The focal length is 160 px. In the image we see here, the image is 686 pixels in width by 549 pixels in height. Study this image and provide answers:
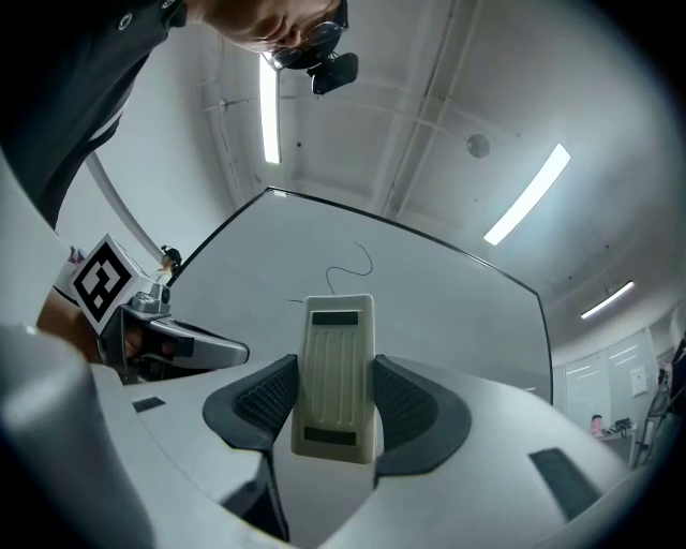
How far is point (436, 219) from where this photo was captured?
229.4 cm

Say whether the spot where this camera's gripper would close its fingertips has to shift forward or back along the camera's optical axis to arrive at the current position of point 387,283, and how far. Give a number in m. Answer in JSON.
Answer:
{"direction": "forward", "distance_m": 0.263}

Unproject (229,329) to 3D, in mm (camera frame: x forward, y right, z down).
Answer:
(270, -217, 109)

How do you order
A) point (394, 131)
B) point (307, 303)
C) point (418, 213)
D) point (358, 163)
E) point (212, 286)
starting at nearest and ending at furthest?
point (307, 303) < point (212, 286) < point (394, 131) < point (358, 163) < point (418, 213)

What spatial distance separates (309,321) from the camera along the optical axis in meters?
0.102

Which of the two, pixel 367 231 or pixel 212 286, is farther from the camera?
pixel 367 231

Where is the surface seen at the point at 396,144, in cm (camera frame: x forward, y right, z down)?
(152.1, 63.1, -149.7)

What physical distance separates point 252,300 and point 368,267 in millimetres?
272

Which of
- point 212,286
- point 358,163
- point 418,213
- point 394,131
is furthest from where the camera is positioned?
point 418,213

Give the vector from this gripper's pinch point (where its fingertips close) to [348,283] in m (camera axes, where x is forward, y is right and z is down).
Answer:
(0.251, 0.024, -0.031)

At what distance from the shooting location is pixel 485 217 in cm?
194.5

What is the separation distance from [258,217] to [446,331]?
599mm

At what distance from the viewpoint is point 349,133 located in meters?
1.654

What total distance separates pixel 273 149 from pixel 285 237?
1.723 meters

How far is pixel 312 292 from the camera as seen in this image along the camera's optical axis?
1.097 ft

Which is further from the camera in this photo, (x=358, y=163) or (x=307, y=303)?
(x=358, y=163)

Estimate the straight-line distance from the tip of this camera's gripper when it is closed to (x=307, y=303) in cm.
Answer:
3.6

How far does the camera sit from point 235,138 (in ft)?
5.923

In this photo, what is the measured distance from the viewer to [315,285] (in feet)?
1.132

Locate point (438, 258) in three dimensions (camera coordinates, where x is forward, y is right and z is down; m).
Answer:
(0.436, 0.289, -0.044)

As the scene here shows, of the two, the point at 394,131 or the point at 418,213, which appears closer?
the point at 394,131

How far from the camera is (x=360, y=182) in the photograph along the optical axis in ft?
7.128

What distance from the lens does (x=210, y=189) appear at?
2173mm

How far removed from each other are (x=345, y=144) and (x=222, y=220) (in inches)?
103.34

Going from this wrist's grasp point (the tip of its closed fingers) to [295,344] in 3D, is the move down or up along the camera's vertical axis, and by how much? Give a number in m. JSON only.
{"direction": "down", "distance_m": 0.074}

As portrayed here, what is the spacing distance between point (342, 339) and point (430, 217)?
2.789 meters

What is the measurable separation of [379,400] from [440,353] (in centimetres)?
29.0
